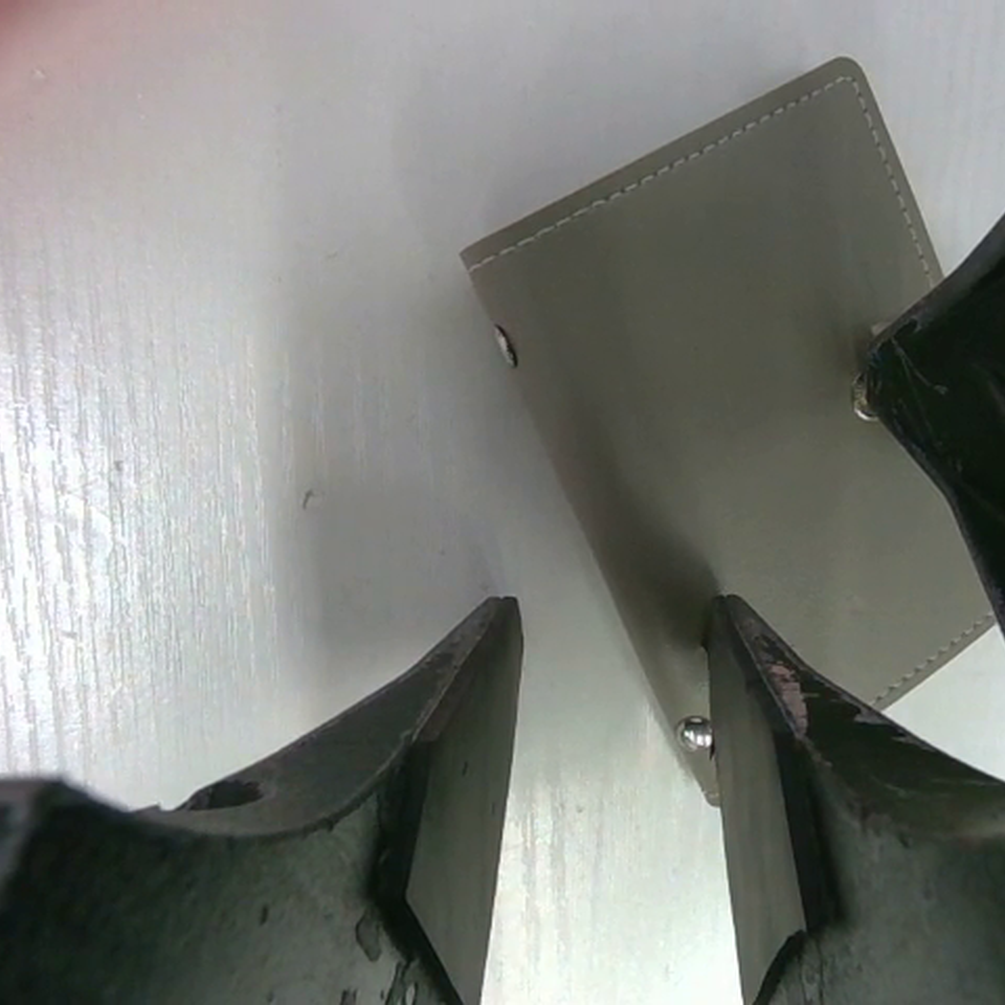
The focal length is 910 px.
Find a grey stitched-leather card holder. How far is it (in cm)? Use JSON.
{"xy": [689, 292], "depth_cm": 15.6}
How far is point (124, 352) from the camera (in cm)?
12.9
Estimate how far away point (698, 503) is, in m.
0.161
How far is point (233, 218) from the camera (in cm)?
13.2
